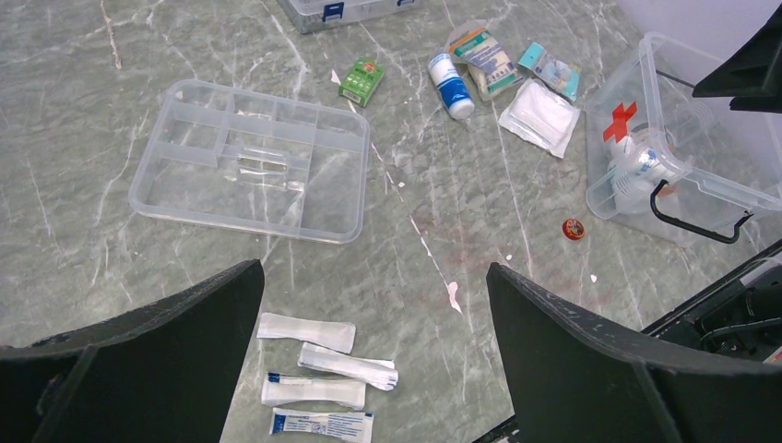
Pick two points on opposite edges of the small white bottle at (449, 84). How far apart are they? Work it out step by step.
True size ≈ 9.1 cm
Endpoints: (435, 56), (466, 118)
Size in the image = √((466 − 435)² + (118 − 56)²) = 69 px
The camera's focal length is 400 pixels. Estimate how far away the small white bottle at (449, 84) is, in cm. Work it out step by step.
Distance = focal length × true size / size in the image = 400 × 9.1 / 69 = 52.8 cm
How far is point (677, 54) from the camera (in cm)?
50.3
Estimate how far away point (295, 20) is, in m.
0.50
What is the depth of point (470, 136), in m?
0.50
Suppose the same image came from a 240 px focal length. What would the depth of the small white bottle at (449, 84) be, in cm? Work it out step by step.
Distance = focal length × true size / size in the image = 240 × 9.1 / 69 = 31.7 cm
